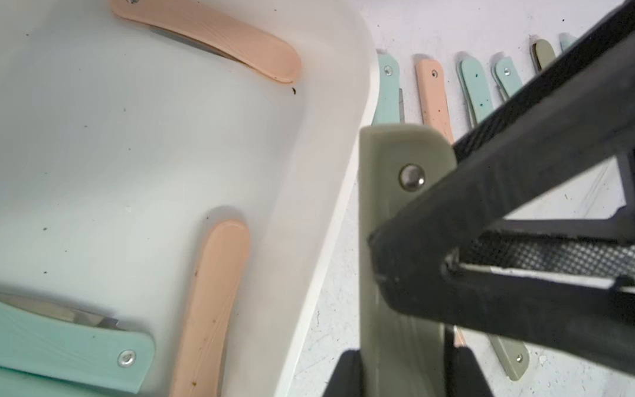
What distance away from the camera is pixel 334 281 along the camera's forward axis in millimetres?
248

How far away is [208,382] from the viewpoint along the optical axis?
0.204 metres

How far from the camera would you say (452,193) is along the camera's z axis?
6.7cm

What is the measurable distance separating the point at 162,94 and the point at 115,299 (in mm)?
93

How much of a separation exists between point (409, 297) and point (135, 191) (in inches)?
6.69

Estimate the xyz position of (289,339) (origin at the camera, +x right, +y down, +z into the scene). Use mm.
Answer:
(-9, 52, 174)

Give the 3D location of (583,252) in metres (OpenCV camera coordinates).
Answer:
(0.064, 0.012, 0.088)

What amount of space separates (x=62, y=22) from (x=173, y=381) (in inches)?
6.39

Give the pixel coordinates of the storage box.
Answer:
(339,176)

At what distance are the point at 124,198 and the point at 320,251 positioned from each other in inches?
3.89

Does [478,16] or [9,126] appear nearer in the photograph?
[9,126]

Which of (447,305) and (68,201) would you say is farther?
(68,201)

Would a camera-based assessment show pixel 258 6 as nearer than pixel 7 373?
No

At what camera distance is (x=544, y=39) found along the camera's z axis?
1.067ft

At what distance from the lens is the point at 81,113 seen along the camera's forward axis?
20.4 centimetres

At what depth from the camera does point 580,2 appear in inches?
14.27

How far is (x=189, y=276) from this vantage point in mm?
218

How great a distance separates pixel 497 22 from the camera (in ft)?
1.029
